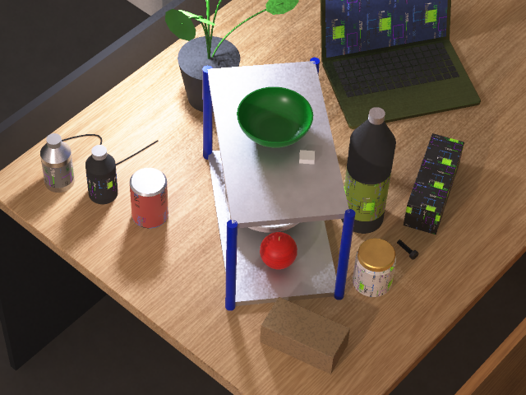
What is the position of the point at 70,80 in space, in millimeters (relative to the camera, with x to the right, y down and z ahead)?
(-405, -246, 2760)

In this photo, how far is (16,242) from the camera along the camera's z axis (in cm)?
293.4

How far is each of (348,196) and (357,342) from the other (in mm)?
297

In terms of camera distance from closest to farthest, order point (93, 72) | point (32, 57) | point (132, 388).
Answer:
point (93, 72) < point (132, 388) < point (32, 57)

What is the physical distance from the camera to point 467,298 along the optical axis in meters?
2.569

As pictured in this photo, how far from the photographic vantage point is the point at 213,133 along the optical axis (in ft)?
9.246

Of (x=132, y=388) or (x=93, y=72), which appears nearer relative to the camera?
(x=93, y=72)

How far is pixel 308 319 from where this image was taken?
2.455 m

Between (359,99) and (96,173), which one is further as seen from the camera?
(359,99)

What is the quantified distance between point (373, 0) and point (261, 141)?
0.639m

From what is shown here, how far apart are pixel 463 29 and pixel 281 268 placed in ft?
2.752

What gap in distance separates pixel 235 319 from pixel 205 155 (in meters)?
0.410

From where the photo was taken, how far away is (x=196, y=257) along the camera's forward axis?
8.560 feet

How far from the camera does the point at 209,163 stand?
2.747 m

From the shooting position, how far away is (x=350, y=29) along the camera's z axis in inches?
114.95

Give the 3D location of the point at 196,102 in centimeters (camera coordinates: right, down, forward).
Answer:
(-14.5, -20.5, 283.6)

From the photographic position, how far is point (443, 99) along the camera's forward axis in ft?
9.469
